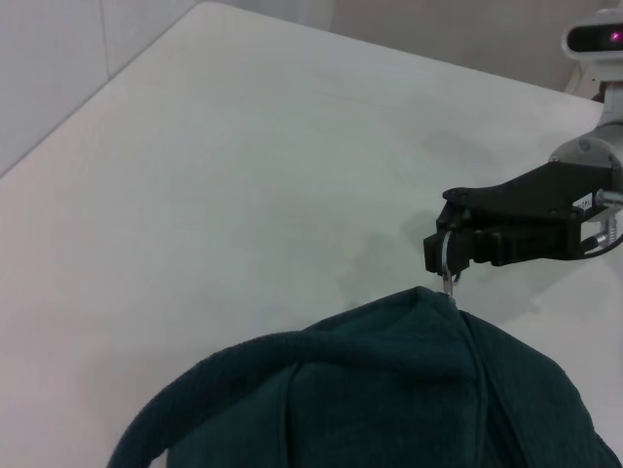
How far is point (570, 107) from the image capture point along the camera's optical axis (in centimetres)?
72.3

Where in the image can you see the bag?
[390, 389]

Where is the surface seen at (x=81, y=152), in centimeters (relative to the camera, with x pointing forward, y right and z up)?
(53.1, -19.9, 7.5)

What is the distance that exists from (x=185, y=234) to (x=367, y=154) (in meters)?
0.213

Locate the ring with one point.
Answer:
(449, 266)

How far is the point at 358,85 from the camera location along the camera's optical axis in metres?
0.691

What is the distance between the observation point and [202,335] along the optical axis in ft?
1.367

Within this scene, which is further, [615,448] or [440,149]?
[440,149]

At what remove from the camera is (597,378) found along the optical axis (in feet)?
1.434

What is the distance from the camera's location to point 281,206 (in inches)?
20.62

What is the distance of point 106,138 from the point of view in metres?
0.550

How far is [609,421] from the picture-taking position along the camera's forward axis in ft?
1.352

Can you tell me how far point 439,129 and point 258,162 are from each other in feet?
0.703

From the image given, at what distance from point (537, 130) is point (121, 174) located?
1.494 ft

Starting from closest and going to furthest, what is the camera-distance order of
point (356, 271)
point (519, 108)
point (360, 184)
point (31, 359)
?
point (31, 359)
point (356, 271)
point (360, 184)
point (519, 108)

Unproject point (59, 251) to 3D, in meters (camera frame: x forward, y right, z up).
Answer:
(0.451, -0.185, -0.011)

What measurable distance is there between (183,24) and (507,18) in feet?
3.429

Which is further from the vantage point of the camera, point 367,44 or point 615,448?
point 367,44

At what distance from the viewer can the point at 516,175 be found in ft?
1.996
